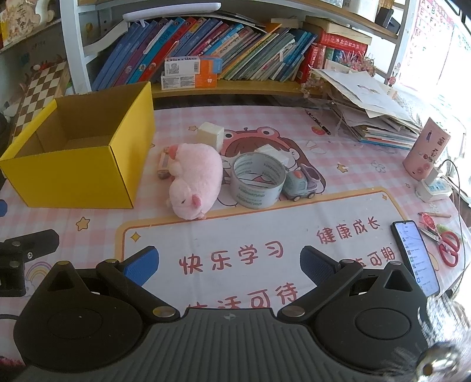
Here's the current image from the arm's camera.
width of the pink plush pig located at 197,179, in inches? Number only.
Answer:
2.5
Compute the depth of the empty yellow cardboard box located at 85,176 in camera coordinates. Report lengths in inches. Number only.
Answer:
9.7
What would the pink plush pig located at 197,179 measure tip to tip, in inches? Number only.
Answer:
3.9
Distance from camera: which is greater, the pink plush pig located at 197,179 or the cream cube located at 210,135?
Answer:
cream cube
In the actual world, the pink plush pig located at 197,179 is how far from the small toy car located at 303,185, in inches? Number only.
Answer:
6.3
